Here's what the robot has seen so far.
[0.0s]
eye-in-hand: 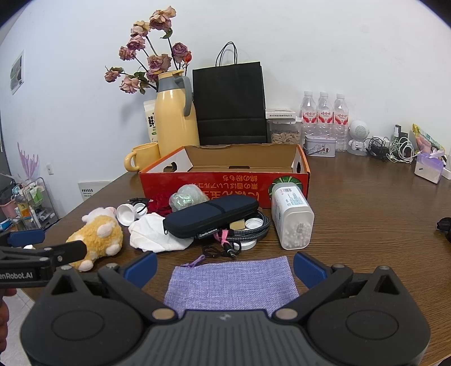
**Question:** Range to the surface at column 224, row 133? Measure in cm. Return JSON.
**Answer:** {"estimate_cm": 72.5}

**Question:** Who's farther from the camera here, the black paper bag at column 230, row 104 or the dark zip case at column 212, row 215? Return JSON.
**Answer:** {"estimate": "black paper bag"}

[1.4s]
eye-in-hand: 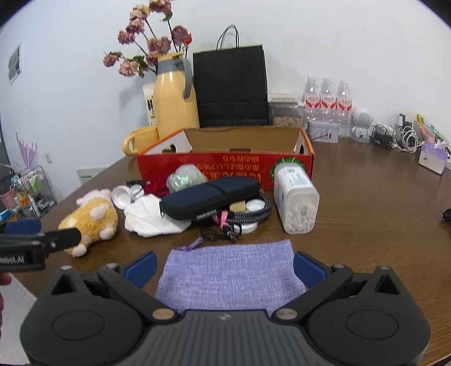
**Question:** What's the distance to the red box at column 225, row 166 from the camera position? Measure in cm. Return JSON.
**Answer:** {"estimate_cm": 35.0}

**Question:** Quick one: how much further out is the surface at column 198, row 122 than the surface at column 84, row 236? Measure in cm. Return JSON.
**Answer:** {"estimate_cm": 40.2}

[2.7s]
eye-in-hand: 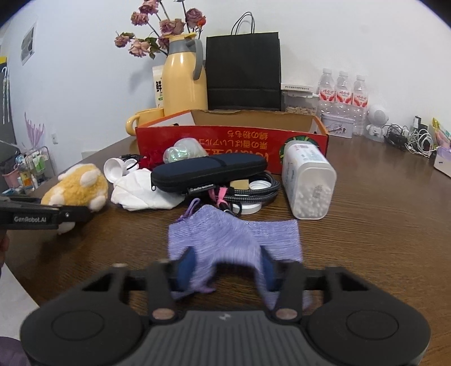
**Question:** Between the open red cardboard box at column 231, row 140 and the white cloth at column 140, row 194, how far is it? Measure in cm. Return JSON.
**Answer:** {"estimate_cm": 15.2}

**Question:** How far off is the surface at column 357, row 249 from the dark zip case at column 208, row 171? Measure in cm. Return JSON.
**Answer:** {"estimate_cm": 17.4}

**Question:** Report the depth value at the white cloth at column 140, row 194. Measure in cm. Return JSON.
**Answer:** {"estimate_cm": 24.7}

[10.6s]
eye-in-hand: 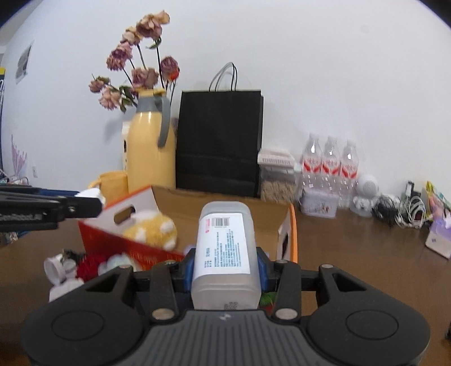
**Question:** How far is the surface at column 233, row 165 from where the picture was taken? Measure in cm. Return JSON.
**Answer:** {"estimate_cm": 59.5}

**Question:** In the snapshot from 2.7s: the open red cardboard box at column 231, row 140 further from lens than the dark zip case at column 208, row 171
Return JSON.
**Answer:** {"estimate": true}

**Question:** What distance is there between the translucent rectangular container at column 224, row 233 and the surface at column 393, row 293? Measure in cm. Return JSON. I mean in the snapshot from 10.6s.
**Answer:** {"estimate_cm": 33.1}

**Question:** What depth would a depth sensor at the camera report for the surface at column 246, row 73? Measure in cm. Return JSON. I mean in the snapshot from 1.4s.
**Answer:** {"estimate_cm": 59.5}

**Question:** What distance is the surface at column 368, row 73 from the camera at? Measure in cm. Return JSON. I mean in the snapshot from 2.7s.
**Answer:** {"estimate_cm": 52.2}

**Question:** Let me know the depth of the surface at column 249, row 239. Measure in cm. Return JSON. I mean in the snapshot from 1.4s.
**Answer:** {"estimate_cm": 25.8}

